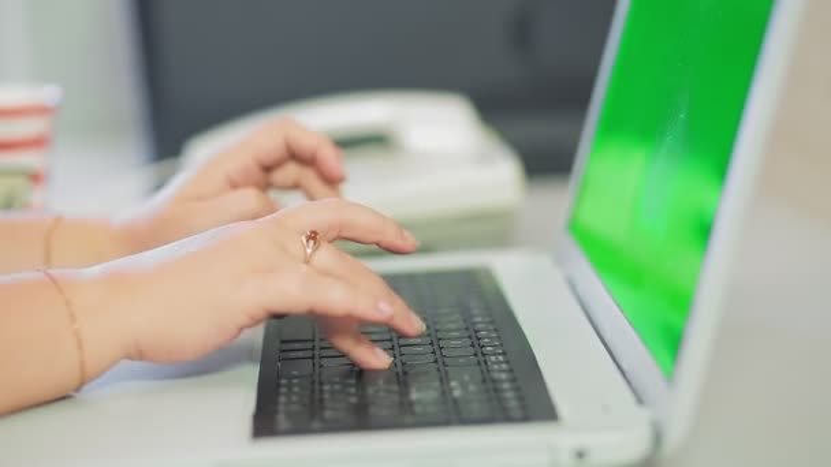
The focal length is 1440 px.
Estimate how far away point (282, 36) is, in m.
1.099
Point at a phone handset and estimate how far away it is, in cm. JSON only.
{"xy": [369, 123], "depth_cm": 94.5}
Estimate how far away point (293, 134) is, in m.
0.723
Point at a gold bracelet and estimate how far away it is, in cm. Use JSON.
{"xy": [74, 328], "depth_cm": 56.5}
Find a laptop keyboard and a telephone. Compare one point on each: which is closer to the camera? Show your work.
Laptop keyboard: pixel (416, 373), depth ≈ 59.1 cm
Telephone: pixel (406, 161), depth ≈ 87.9 cm
Depths: 59.1 < 87.9
Closer to the camera: laptop keyboard
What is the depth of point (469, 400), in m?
0.562
